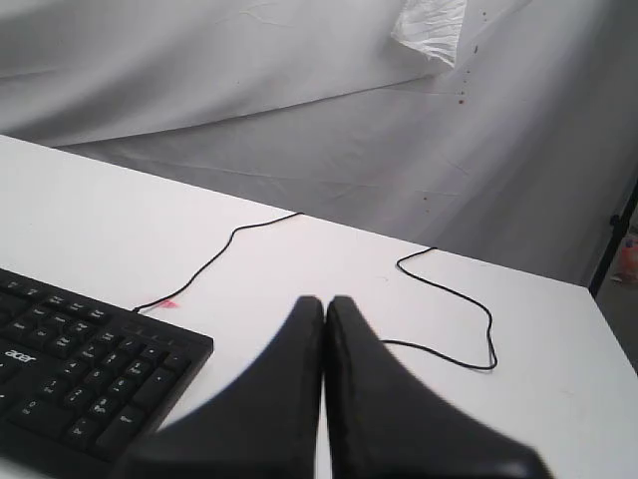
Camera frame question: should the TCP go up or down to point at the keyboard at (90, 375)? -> Down.
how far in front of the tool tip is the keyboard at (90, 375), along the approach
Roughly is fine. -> 18 centimeters.
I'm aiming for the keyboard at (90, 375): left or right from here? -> Left.
